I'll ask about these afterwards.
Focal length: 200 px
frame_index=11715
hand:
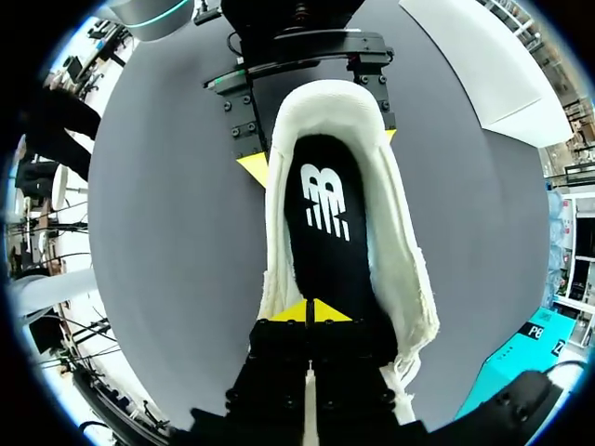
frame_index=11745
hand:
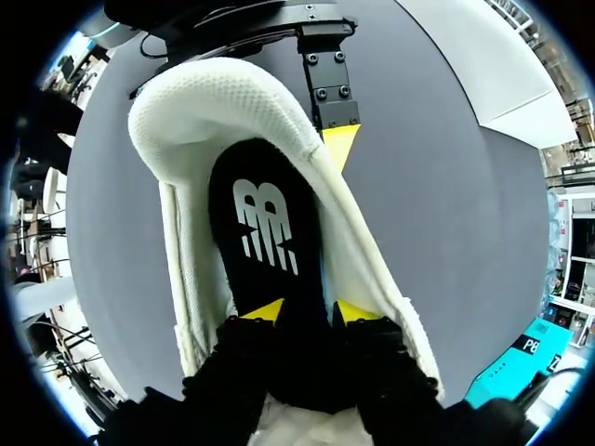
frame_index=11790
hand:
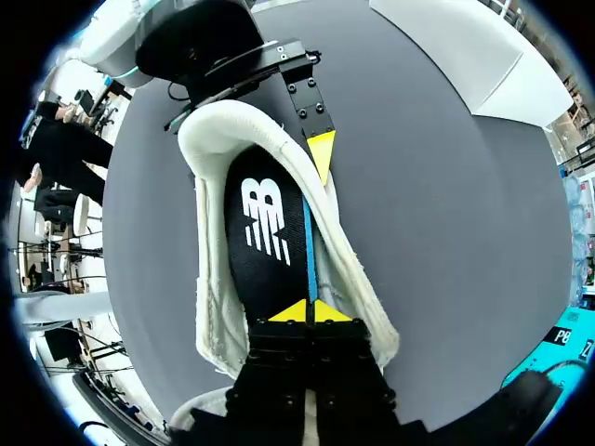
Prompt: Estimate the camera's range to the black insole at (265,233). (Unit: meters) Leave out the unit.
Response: 0.119

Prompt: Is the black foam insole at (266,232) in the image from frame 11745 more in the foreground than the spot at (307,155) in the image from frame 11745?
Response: Nope.

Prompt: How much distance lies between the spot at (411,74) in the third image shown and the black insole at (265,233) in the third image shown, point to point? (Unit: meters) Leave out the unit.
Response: 0.272

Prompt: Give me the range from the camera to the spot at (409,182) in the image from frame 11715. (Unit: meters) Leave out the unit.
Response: 0.180

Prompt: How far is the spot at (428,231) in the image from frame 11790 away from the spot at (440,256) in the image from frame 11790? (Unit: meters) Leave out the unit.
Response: 0.027

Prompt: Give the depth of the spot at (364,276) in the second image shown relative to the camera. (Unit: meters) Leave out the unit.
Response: 0.083

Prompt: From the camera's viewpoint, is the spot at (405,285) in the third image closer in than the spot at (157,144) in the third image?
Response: Yep.

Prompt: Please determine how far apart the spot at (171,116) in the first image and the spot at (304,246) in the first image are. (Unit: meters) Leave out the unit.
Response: 0.241

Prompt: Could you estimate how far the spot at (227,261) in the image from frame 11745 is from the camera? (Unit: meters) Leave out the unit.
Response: 0.115

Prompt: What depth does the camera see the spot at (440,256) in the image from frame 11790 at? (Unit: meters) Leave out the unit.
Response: 0.157

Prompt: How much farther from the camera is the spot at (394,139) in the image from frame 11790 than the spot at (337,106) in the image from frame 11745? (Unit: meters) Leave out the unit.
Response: 0.090

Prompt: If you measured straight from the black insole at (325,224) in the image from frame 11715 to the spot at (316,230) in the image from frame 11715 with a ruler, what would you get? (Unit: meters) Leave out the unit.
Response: 0.008

